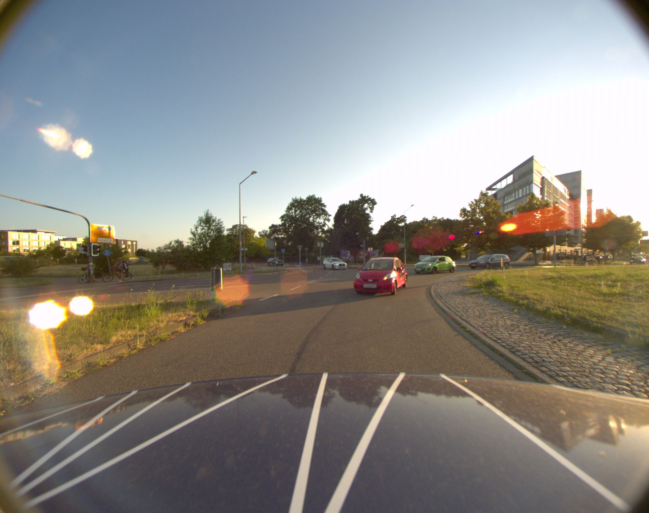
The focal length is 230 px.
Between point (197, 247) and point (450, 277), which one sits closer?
point (450, 277)

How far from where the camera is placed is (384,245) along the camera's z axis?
55634mm

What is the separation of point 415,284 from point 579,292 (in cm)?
620

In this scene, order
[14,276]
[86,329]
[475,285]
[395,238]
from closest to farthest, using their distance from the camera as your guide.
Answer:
1. [86,329]
2. [475,285]
3. [14,276]
4. [395,238]

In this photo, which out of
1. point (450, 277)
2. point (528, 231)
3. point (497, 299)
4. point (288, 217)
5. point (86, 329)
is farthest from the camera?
point (288, 217)

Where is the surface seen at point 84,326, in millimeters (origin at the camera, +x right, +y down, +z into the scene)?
(-5299, 1477, 5003)

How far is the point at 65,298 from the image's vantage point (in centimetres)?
1103

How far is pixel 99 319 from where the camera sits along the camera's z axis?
5.75 m

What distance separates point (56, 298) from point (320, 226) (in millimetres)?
61918

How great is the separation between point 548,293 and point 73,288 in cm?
2664

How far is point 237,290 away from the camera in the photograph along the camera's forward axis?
40.4ft

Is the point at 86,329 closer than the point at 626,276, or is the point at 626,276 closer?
the point at 86,329

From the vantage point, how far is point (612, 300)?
632cm

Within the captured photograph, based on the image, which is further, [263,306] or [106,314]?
[263,306]

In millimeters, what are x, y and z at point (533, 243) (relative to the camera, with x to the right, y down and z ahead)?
(37176, -2852, 40778)

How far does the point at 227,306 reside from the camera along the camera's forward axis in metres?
7.28

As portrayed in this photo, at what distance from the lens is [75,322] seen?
5.55m

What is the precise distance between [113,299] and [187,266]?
20.8m

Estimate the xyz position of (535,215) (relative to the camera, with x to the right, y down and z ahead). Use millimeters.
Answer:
(35940, -7487, 38965)

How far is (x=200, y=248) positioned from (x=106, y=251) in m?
8.79

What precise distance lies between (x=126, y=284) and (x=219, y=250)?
12.1 metres

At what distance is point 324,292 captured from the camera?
10.6 metres

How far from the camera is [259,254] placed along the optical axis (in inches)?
3047
